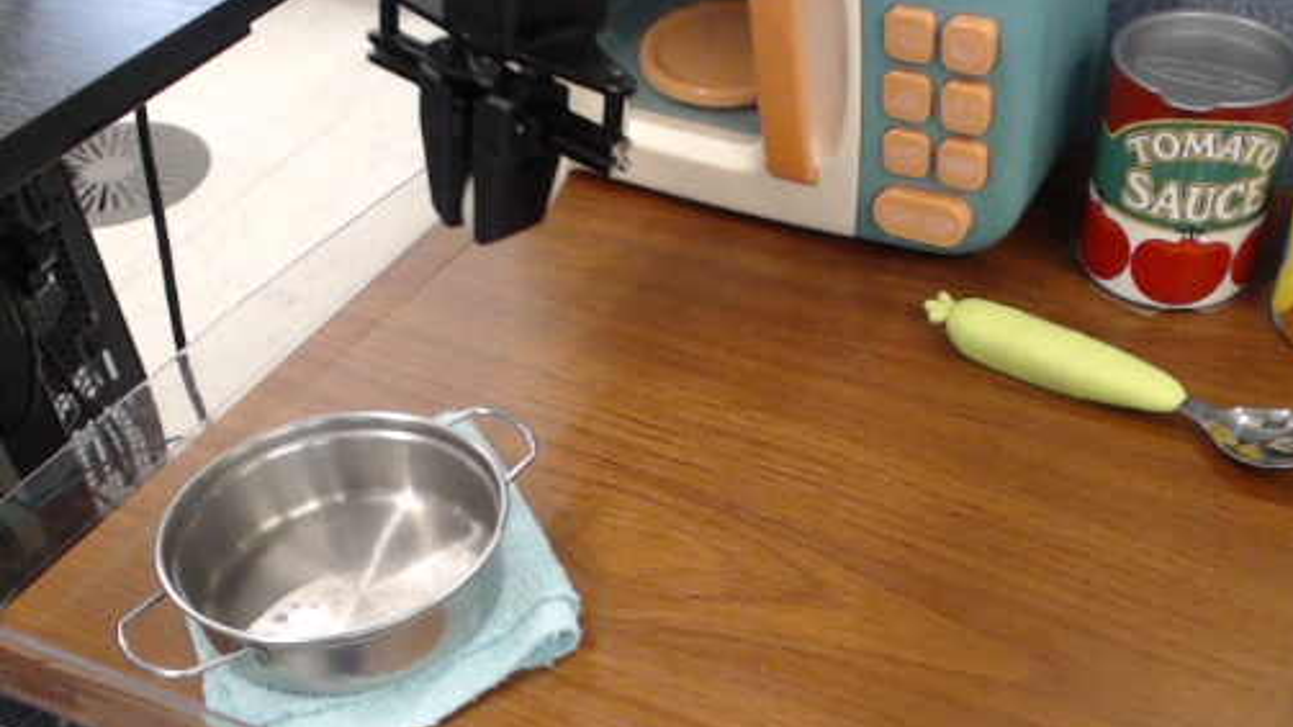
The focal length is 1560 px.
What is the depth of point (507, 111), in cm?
47.1
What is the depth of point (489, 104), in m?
0.477
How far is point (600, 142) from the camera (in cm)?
46.9
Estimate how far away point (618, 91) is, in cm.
45.8
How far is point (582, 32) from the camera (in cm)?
48.6
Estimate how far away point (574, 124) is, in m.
0.476
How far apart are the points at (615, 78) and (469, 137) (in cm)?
6.7
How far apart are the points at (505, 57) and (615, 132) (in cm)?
3.9
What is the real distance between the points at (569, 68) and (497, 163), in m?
0.040
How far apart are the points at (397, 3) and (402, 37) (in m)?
0.020
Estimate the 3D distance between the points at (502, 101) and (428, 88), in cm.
3.0
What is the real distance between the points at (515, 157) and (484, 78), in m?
0.032
